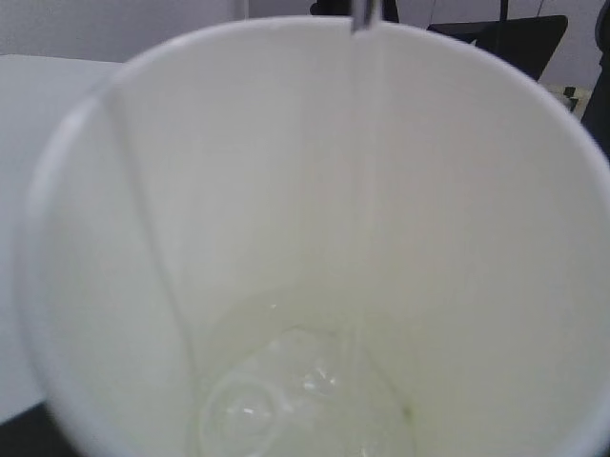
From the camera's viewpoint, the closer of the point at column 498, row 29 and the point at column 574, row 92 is the point at column 498, row 29.
